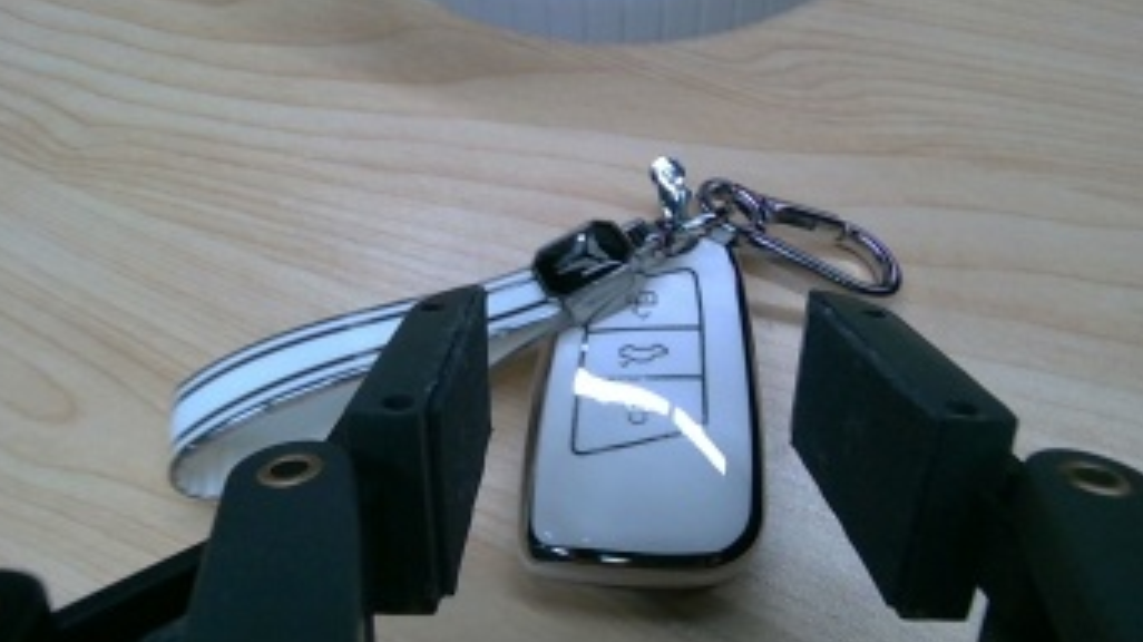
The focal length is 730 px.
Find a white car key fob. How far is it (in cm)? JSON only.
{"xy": [640, 496], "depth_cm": 11.7}
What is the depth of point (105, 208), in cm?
17.5
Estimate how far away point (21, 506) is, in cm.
13.6
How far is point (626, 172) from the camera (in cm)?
17.3
